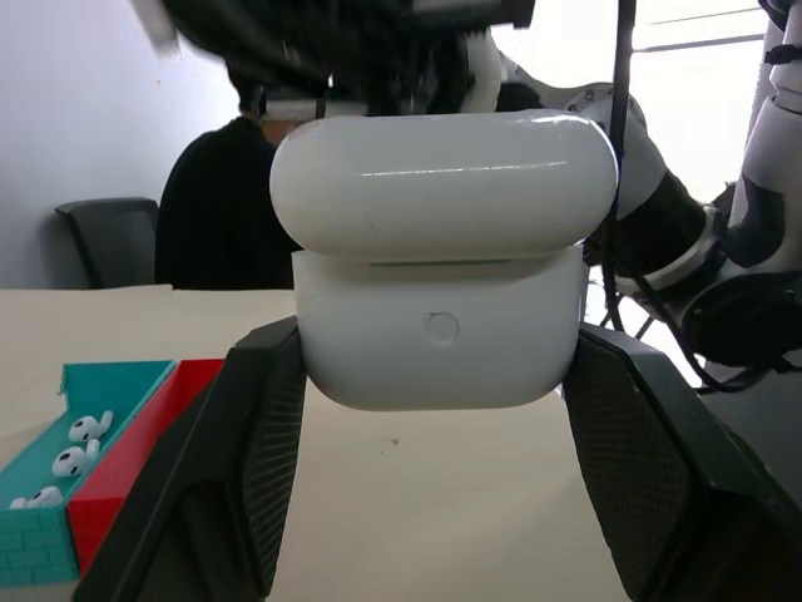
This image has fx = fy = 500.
Along the viewing direction, how far away is the white case seen at [440, 295]?
8.2cm

What does the white case seen at [440, 295] measure across?
4.9cm

